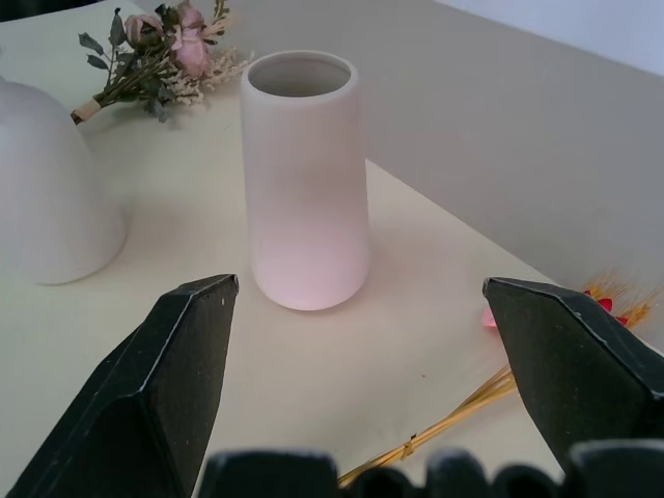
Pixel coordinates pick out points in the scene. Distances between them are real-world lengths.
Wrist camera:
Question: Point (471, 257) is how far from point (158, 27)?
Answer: Around 39 centimeters, point to point.

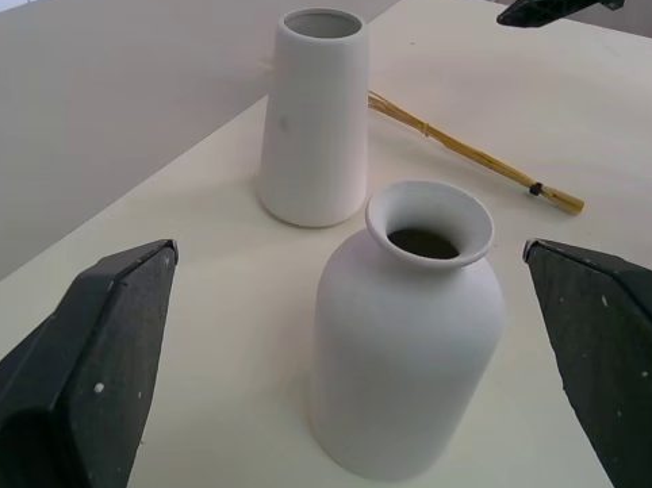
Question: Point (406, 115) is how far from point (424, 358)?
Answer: Around 32 centimeters, point to point.

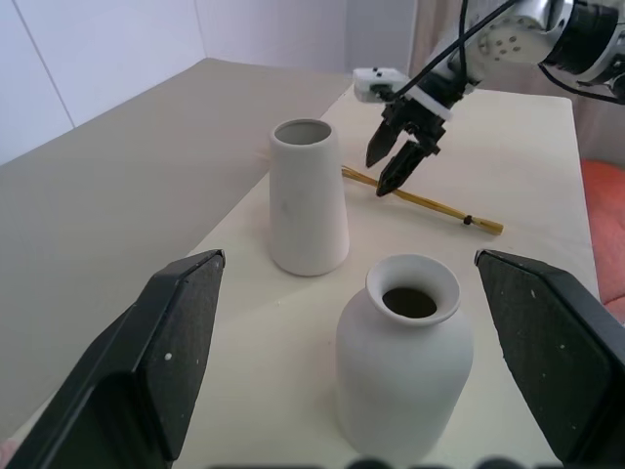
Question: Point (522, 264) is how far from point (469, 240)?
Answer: Around 35 centimeters, point to point.

